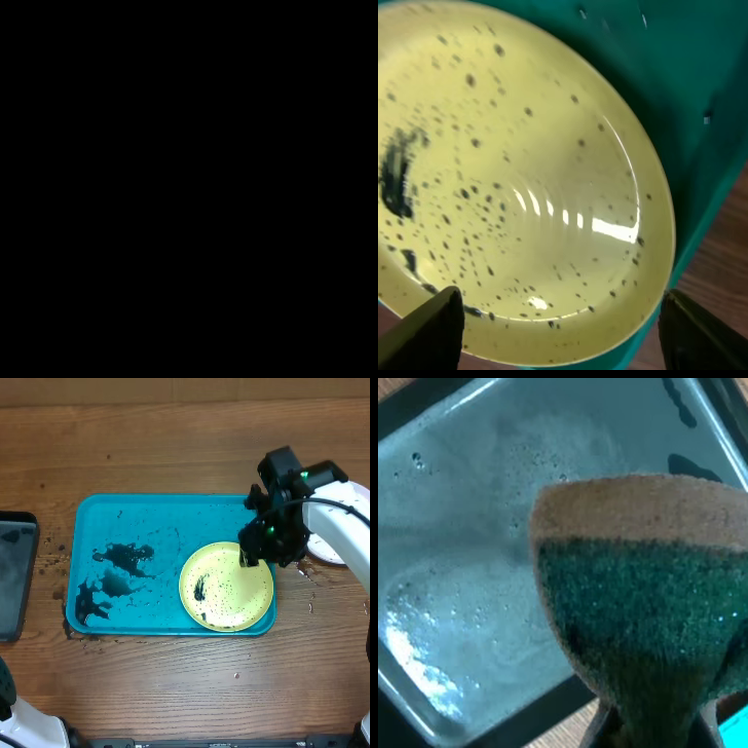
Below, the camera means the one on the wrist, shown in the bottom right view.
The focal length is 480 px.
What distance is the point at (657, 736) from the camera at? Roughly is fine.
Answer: 7cm
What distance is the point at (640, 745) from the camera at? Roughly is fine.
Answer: 7cm
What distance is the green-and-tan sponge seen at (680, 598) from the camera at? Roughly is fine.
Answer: 7cm
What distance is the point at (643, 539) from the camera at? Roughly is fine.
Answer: 7cm
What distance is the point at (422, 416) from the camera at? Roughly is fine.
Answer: 27cm
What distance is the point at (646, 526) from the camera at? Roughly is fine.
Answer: 7cm
